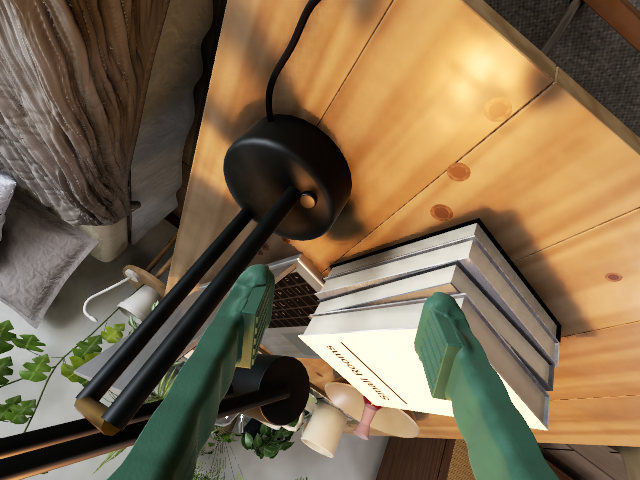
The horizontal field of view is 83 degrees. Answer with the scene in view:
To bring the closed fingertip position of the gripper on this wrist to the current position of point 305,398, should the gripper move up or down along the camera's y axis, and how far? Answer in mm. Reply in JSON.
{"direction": "down", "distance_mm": 87}

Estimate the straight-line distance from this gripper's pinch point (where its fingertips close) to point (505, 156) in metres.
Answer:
0.16

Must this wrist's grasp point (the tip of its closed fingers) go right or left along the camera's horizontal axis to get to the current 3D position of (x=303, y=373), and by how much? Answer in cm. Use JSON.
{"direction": "left", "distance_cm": 2.5}

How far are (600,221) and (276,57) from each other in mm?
254

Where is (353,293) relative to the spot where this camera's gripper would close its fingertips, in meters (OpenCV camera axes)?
(0.021, 0.019, 0.184)

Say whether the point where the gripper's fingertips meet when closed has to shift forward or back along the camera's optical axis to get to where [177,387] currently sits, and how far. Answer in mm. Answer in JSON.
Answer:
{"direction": "back", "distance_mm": 77}

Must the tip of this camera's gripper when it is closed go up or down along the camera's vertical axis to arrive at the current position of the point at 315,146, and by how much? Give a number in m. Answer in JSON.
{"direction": "up", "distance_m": 0.108}

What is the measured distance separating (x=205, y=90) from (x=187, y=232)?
0.99 m

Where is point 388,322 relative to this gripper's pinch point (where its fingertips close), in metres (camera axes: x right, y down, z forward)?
(0.043, 0.032, 0.116)

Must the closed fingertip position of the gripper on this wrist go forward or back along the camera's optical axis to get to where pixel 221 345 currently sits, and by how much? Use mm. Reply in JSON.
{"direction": "back", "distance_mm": 56}

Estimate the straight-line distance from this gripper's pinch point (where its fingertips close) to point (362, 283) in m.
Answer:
0.17

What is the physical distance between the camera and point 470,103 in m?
0.23

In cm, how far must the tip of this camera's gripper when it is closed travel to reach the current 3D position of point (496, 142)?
15.6

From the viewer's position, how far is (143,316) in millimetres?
1611

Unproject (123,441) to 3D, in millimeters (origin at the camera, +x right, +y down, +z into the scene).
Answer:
(-102, 104, 186)

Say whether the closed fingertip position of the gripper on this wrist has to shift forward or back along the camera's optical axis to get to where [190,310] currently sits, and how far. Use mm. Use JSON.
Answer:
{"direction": "forward", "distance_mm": 38}

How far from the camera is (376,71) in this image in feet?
0.78

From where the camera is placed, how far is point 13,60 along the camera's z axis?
0.77 meters

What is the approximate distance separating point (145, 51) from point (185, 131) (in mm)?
636

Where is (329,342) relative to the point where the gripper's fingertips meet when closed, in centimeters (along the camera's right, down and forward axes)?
(-0.3, 6.4, 17.0)
